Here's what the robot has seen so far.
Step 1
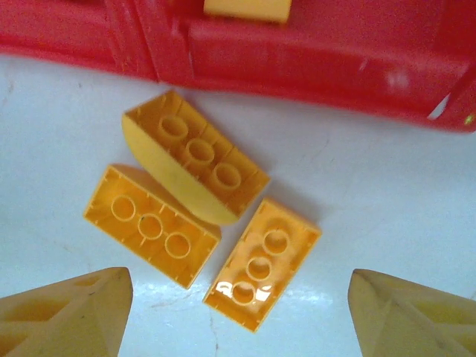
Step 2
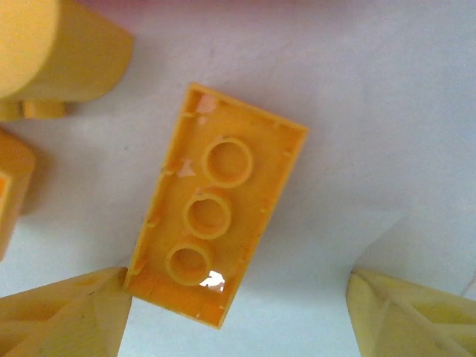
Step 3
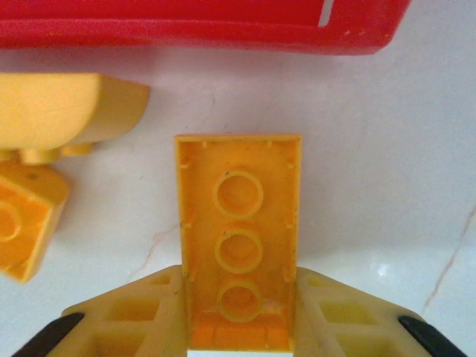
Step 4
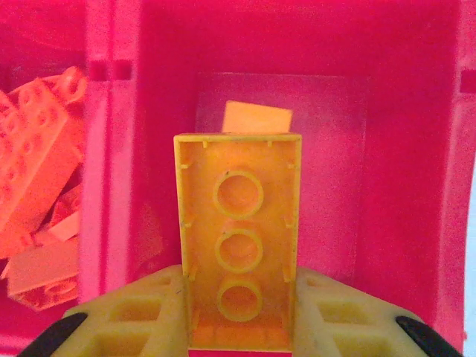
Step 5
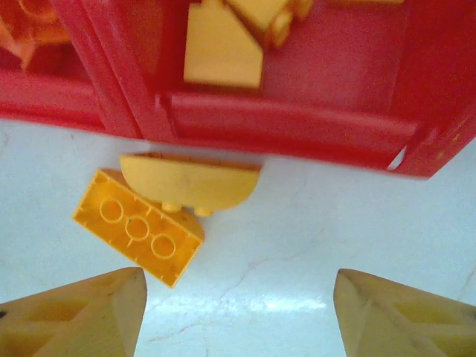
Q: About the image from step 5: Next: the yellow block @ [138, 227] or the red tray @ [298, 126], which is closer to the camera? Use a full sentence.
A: In the comparison between the yellow block @ [138, 227] and the red tray @ [298, 126], the closer to the camera is the red tray.
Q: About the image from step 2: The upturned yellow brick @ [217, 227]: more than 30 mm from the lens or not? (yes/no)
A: yes
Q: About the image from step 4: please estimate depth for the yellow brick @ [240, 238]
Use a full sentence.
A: Looking through the camera, the yellow brick @ [240, 238] is about 85 mm away.
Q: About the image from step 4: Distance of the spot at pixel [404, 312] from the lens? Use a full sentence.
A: The spot at pixel [404, 312] lies at roughly 65 mm from the camera.
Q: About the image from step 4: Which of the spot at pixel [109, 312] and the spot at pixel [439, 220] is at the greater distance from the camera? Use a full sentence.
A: Comparing how far the spot at pixel [109, 312] and the spot at pixel [439, 220] are from the camera, the farther is the spot at pixel [439, 220].
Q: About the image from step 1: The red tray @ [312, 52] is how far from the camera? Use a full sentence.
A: The photo places the red tray @ [312, 52] at a depth of 95 mm.
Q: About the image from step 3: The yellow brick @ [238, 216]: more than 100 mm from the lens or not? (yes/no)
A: no
